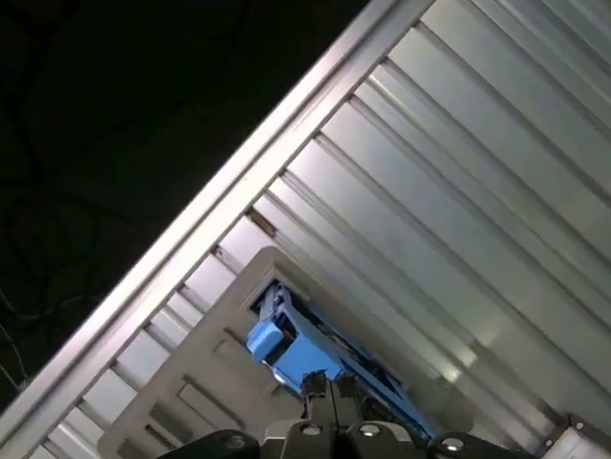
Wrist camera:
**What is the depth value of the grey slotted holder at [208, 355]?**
roughly 35.7 centimetres

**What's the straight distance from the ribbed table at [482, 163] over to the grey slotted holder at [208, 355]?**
roughly 26.1 centimetres

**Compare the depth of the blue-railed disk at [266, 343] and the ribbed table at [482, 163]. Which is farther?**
the ribbed table

